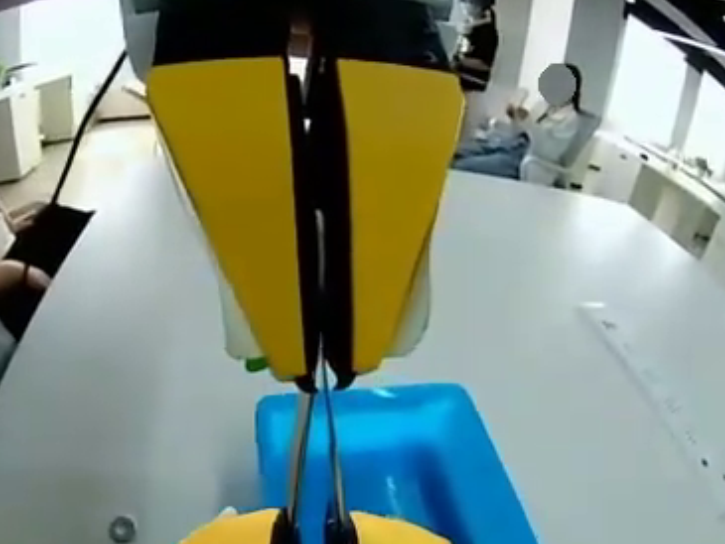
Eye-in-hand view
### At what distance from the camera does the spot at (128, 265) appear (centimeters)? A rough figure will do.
38 centimeters.

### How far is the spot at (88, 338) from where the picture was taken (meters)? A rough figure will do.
Maybe 0.28 meters.

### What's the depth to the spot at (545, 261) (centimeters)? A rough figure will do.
Close to 54 centimeters.

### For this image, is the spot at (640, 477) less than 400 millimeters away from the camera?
Yes.

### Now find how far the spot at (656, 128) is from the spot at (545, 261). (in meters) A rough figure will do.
Around 4.53 meters.

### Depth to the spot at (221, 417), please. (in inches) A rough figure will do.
Roughly 10 inches.

